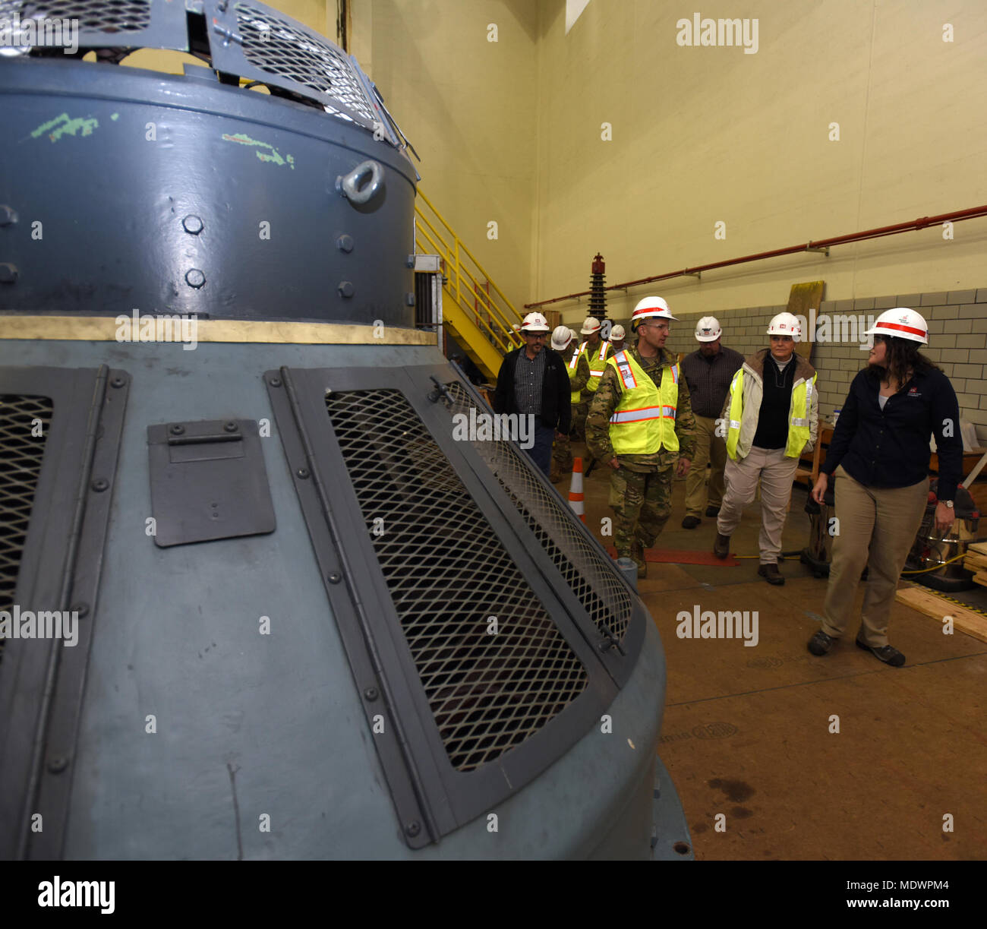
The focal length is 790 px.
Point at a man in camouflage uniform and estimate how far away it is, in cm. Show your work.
Pixel: (657, 463)
Opposite edges: (638, 576), (651, 297)
Span in the image = sqrt((651 - 638)**2 + (576 - 297)**2) = 279 px
Actual span ~ 173.6 cm
Distance from the camera = focal length * actual span / span in the image = 790 * 173.6 / 279 = 491.6 cm
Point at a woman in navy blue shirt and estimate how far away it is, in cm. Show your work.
Pixel: (885, 476)
Opposite edges: (859, 645), (915, 313)
Span in the image = sqrt((915 - 859)**2 + (645 - 313)**2) = 337 px
Actual span ~ 168.1 cm
Distance from the camera = focal length * actual span / span in the image = 790 * 168.1 / 337 = 394.1 cm
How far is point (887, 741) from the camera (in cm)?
349.8
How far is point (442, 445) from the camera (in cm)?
224.7
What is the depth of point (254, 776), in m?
1.78
